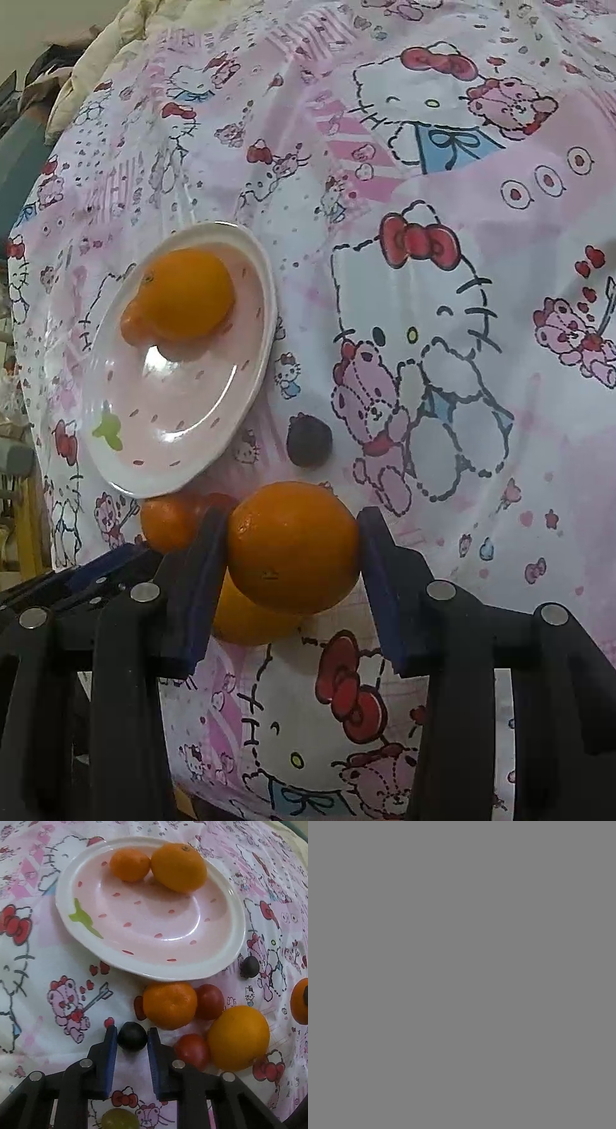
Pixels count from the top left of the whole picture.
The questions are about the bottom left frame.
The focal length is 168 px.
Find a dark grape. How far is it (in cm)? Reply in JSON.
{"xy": [131, 1039], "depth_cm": 11.9}
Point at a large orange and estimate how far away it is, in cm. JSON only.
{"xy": [179, 867], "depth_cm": 12.5}
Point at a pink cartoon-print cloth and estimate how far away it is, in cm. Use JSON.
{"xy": [8, 950], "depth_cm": 11.2}
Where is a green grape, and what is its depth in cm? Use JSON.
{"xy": [120, 1123], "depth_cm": 10.0}
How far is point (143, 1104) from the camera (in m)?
0.123
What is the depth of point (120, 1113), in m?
0.110
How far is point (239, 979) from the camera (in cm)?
15.4
